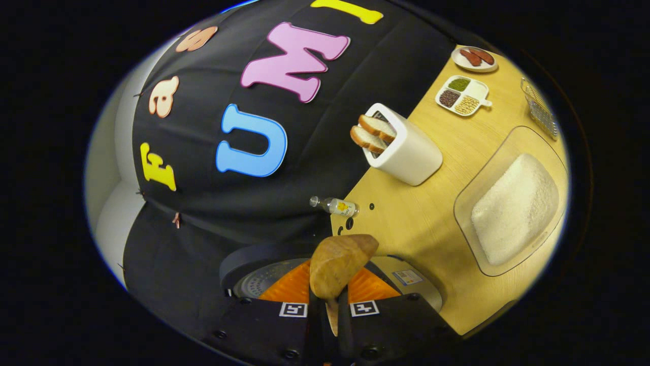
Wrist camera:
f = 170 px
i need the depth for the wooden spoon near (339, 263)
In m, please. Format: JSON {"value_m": 0.083}
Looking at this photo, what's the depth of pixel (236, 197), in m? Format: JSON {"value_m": 0.720}
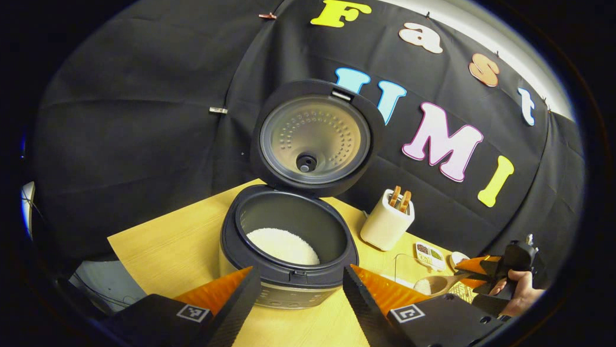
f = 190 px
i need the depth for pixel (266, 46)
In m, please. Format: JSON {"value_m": 0.831}
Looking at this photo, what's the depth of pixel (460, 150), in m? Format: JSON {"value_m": 0.647}
